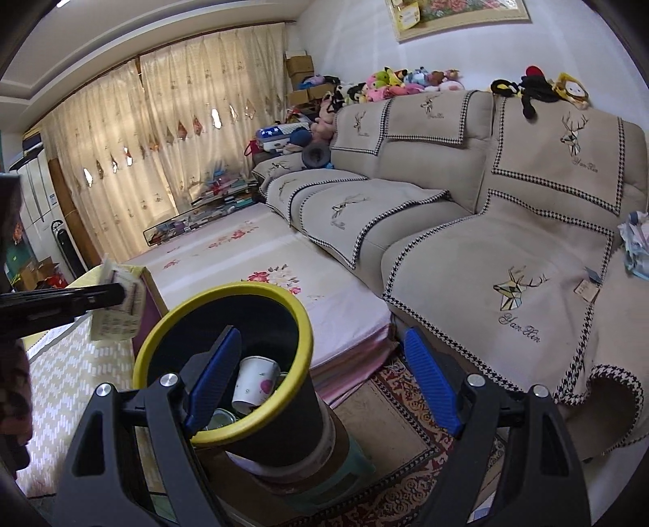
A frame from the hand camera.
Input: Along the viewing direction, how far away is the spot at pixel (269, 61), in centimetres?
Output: Its depth is about 209.1 centimetres.
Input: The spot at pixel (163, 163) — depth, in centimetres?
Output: 219.9 centimetres, roughly.
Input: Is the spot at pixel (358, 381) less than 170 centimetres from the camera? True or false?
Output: True.
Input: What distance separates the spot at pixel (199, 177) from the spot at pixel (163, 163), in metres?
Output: Approximately 0.479 metres.
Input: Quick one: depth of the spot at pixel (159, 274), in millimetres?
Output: Its depth is about 1571 millimetres.
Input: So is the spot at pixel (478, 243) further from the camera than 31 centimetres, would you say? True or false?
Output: True.
